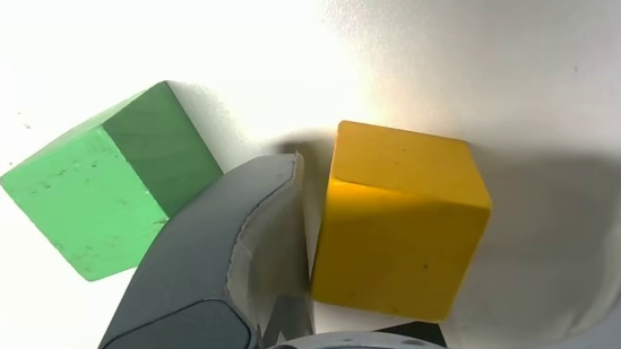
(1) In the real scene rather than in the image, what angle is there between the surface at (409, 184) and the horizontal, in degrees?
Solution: 89
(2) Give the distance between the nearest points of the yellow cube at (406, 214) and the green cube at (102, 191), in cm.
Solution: 3.7
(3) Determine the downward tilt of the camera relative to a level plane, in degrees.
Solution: 61
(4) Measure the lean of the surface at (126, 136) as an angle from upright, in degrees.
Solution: 0
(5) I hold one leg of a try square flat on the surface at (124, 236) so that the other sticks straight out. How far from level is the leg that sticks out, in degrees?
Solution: 89
